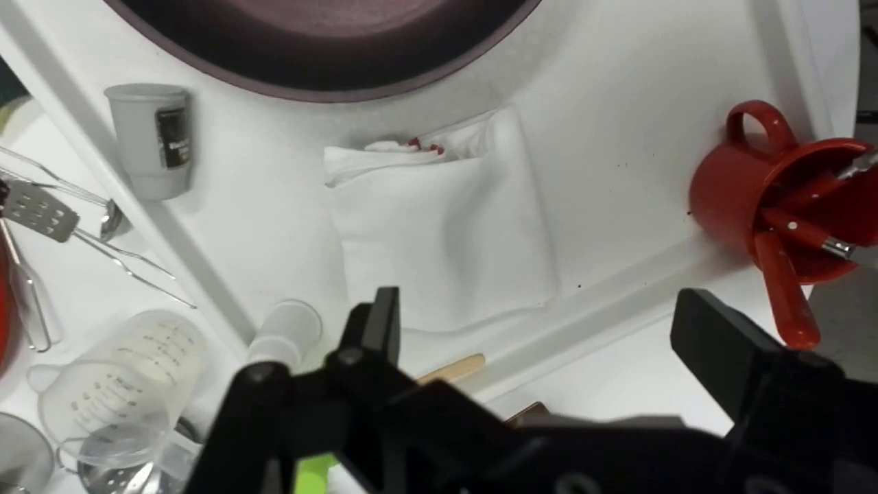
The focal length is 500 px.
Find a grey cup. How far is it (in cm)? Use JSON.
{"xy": [150, 140], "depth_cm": 31.6}
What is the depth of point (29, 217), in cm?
35.9
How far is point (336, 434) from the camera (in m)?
0.117
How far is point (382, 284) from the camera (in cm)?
36.0
